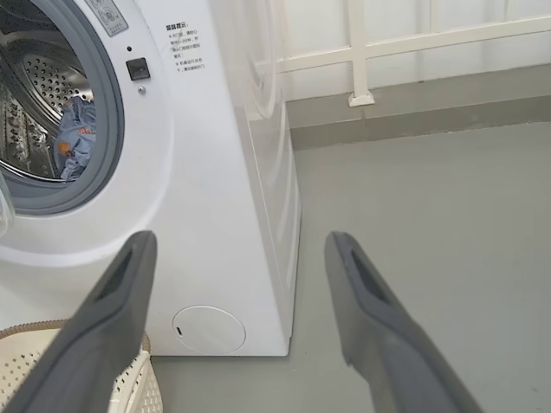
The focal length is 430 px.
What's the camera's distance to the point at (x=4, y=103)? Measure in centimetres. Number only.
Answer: 62.8
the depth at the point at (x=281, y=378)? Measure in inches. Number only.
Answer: 23.9
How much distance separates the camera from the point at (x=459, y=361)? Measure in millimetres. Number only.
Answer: 593
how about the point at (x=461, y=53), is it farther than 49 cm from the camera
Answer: Yes.
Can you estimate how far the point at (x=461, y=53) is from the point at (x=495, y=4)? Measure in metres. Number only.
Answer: 0.143
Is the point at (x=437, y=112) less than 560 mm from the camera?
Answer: No.
